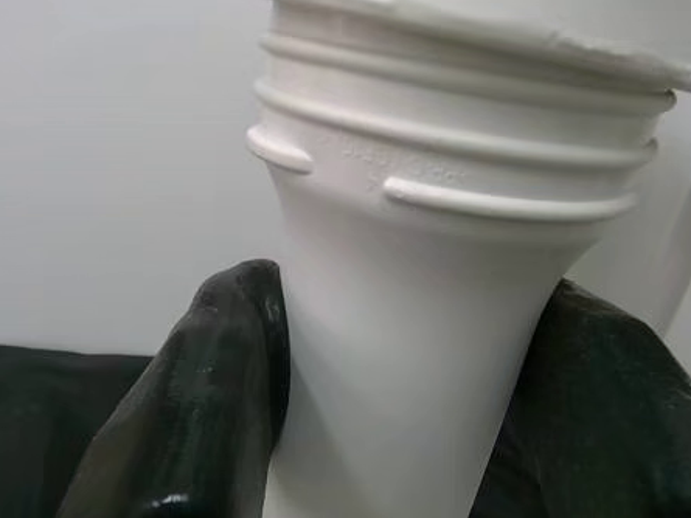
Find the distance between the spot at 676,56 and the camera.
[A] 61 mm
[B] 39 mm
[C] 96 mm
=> A
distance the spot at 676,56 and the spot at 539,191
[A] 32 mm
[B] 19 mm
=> B
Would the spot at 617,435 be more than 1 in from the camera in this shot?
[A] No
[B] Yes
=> B
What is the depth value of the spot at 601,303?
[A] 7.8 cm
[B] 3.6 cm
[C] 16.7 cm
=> A
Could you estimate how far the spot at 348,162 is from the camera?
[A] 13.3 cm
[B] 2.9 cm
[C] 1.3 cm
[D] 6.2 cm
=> D
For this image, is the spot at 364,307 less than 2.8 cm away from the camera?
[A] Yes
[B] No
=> B
